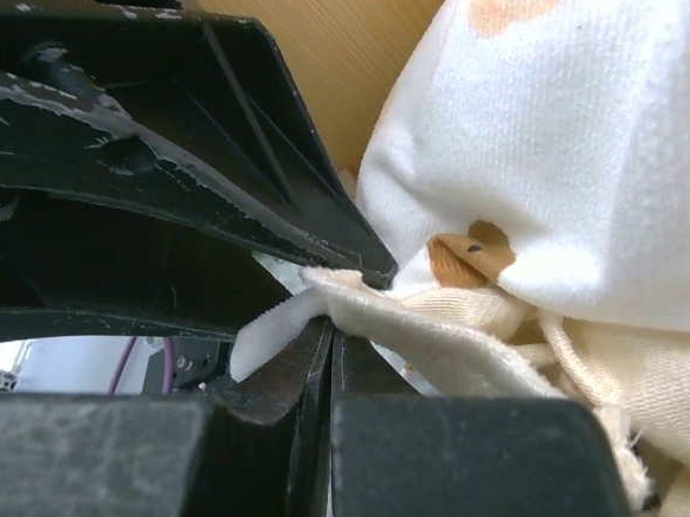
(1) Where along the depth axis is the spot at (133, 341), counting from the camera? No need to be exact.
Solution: Approximately 47 centimetres
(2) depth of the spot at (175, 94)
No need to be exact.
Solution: Approximately 11 centimetres
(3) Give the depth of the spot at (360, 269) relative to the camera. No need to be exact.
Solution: Approximately 13 centimetres
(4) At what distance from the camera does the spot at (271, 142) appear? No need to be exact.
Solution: Approximately 13 centimetres
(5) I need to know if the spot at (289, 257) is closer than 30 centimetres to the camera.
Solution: Yep
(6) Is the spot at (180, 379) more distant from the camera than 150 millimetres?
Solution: Yep
